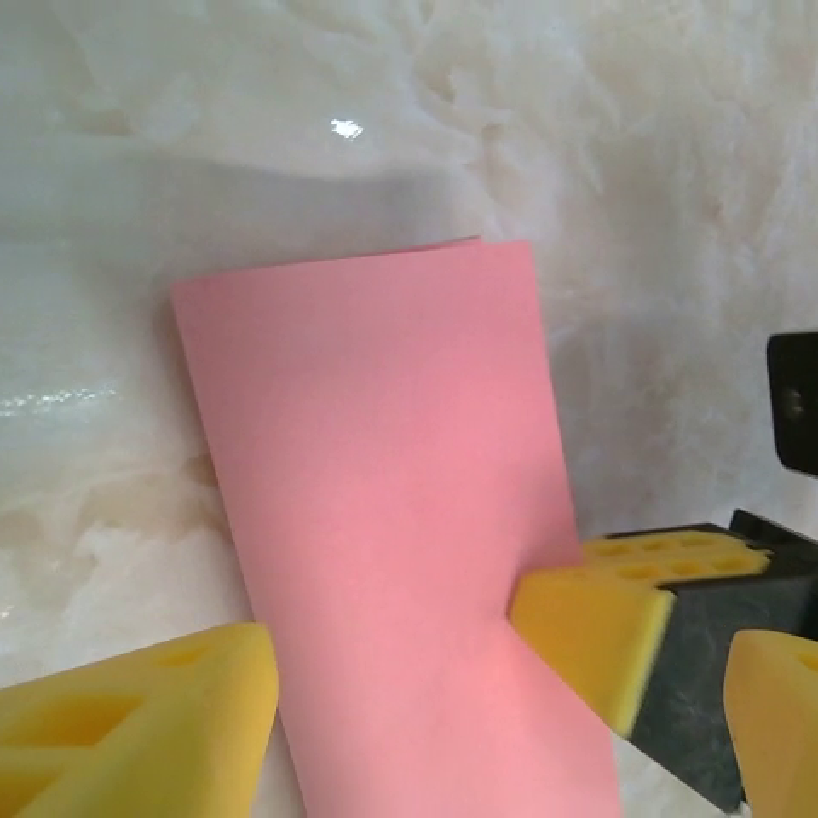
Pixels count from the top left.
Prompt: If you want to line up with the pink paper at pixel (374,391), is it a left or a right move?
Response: left

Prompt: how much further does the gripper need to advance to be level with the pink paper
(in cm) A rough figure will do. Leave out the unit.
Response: 6

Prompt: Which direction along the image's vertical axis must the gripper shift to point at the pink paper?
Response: up

